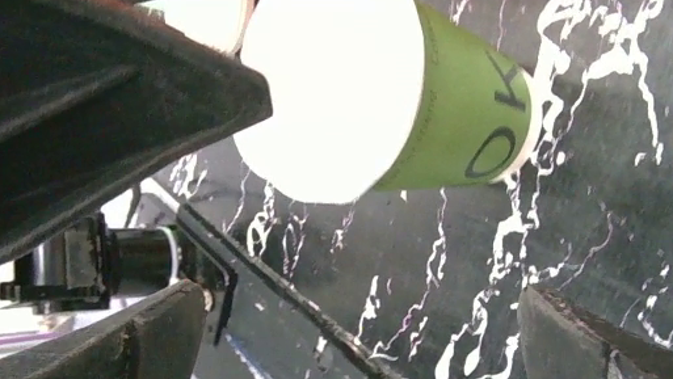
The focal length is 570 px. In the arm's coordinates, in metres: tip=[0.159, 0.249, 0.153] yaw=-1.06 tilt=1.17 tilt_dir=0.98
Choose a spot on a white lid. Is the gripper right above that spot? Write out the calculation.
White lid: at (333, 41)
Going straight down, the gripper lands at: (596, 285)
Offset right in the picture ≈ -0.034 m
Offset up in the picture ≈ 0.085 m
Picture right, in the arm's axes = (cos(yaw), sin(yaw)) = (cos(-1.06), sin(-1.06)) = (0.489, -0.872)
Picture up, in the arm's axes = (-sin(yaw), cos(yaw)) = (0.872, 0.489)
Move = offset right × picture right + offset up × picture up = -0.034 × (0.489, -0.872) + 0.085 × (0.872, 0.489) = (0.057, 0.071) m
Goal = tip + move = (0.159, 0.249) + (0.057, 0.071) = (0.216, 0.320) m
Length of the move = √(0.057² + 0.071²) = 0.091 m
Lined up (within 0.02 m)? 0.091 ≥ 0.02, so no
